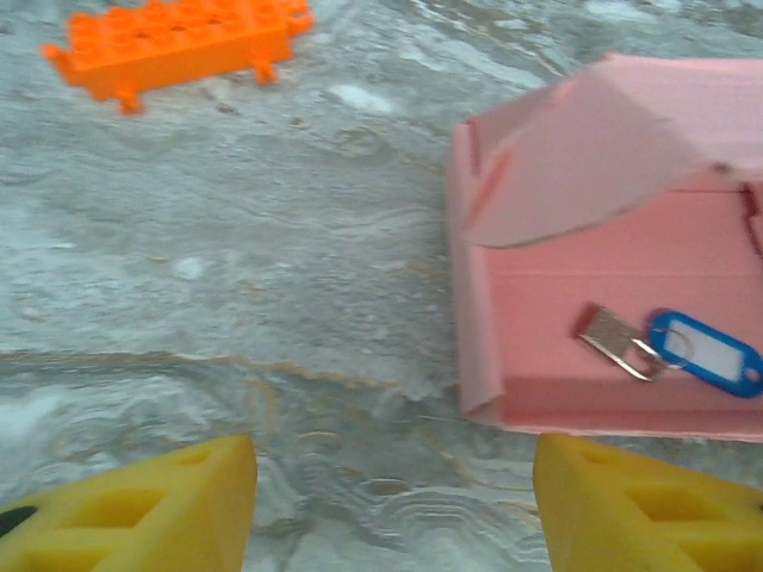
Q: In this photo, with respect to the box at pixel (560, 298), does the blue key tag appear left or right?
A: right
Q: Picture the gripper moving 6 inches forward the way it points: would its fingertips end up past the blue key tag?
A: yes
